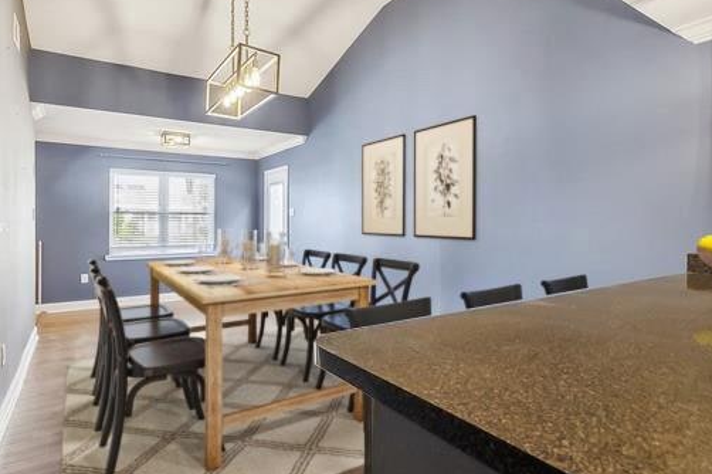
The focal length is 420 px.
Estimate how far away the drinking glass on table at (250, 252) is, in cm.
308.2
